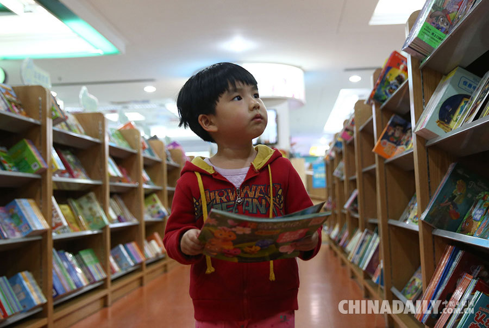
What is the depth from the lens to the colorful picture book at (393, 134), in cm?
267.0
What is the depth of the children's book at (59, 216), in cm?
301.8
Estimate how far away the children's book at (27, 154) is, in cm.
281.2
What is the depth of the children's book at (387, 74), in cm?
257.0
